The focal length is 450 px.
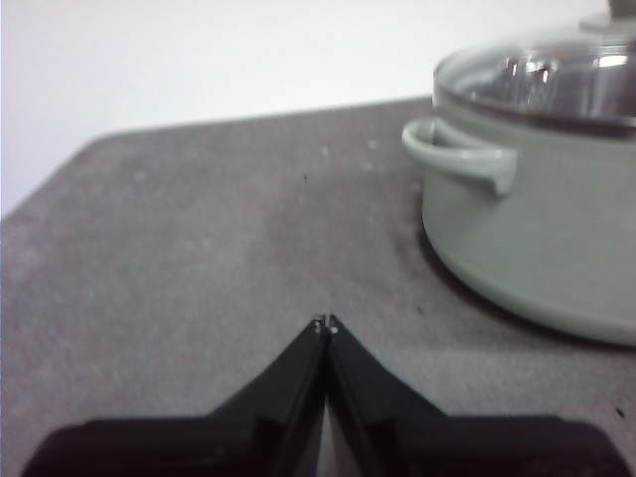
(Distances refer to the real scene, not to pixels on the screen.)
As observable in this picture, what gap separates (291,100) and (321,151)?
0.23 metres

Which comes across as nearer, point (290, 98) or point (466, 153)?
point (466, 153)

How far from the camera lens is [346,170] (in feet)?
1.75

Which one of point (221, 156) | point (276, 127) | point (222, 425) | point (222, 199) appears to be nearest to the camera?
point (222, 425)

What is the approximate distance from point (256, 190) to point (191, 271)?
0.16 meters

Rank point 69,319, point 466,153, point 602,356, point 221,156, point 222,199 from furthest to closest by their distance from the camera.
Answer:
point 221,156 > point 222,199 > point 69,319 > point 602,356 > point 466,153

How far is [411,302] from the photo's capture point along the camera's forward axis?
0.32m

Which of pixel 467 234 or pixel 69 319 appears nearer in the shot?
pixel 467 234

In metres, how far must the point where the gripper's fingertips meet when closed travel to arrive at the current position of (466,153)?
0.14

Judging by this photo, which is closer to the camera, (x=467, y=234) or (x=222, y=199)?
(x=467, y=234)

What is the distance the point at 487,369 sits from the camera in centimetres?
26.4

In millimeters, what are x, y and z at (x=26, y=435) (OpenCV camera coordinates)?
(-170, 112, 256)

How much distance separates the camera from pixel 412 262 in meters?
0.36

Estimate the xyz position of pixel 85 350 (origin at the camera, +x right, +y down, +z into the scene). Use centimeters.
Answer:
(-16.5, 7.7, 31.2)

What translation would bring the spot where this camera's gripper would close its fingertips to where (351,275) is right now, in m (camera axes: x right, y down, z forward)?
(0.020, 0.002, 0.223)

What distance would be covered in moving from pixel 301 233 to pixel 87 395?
214 millimetres

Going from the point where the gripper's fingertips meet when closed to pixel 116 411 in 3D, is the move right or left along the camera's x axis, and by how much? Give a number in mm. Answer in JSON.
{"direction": "left", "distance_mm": 122}

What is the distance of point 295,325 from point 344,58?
0.57 m

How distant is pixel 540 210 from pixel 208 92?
646 mm

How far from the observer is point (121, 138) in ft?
2.45

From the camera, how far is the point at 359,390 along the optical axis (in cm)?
8.7

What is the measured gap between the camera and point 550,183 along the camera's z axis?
0.22m

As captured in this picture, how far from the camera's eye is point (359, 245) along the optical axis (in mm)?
391

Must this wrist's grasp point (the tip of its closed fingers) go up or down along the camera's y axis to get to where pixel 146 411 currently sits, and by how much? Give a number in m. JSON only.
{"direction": "down", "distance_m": 0.074}

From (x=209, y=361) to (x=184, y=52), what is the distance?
587 millimetres

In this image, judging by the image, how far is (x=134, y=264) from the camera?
39.9cm

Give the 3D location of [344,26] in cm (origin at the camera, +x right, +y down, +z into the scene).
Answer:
(3.0, -33.9, 72.2)
